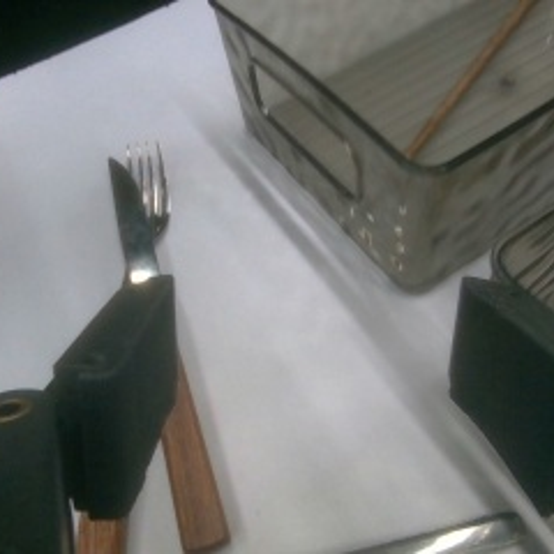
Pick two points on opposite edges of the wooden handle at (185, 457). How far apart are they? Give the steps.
Real size ~ 1.5 cm
Opposite edges: (166, 463), (206, 452)
Size in the image = sqrt((206 - 166)**2 + (463 - 452)**2) = 41 px
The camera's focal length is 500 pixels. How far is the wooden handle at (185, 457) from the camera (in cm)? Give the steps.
Depth = focal length * real size / size in the image = 500 * 1.5 / 41 = 18.3 cm
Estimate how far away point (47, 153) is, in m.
0.31
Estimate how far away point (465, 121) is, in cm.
26.5
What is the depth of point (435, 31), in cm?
31.0
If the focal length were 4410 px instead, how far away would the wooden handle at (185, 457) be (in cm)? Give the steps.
Depth = focal length * real size / size in the image = 4410 * 1.5 / 41 = 161.3 cm
